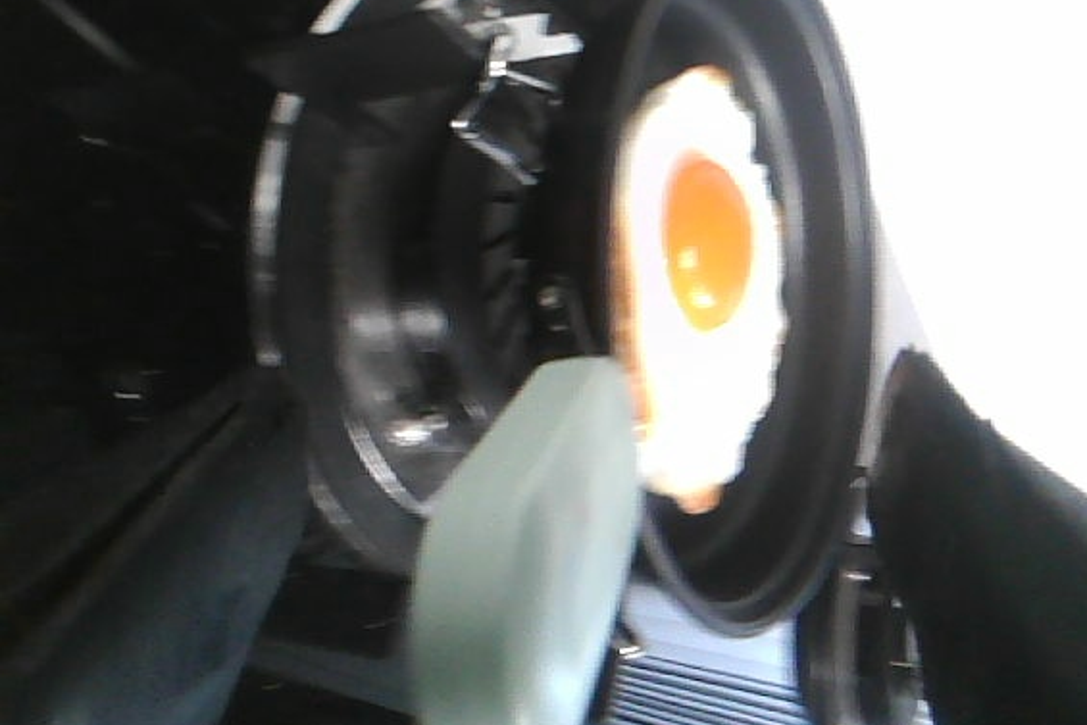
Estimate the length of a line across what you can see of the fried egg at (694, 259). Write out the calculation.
True size ≈ 11.3 cm
Opposite edges: (684, 74), (709, 508)
Apparent size = √((709 − 684)² + (508 − 74)²) = 435 px
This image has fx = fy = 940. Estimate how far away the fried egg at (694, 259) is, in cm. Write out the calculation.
Depth = focal length × true size / apparent size = 940 × 11.3 / 435 = 24.4 cm
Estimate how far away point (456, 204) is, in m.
0.215
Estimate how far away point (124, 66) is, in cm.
18.3
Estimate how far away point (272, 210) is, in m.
0.197
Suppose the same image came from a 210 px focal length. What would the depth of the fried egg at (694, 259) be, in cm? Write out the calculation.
Depth = focal length × true size / apparent size = 210 × 11.3 / 435 = 5.5 cm
